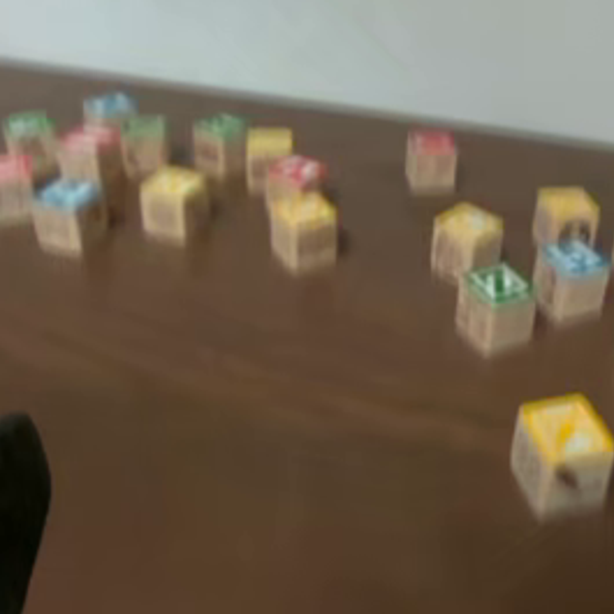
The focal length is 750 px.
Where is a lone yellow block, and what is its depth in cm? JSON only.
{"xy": [564, 452], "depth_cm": 29.3}
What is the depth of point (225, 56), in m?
0.658
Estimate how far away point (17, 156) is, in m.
0.470
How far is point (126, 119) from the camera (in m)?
0.549
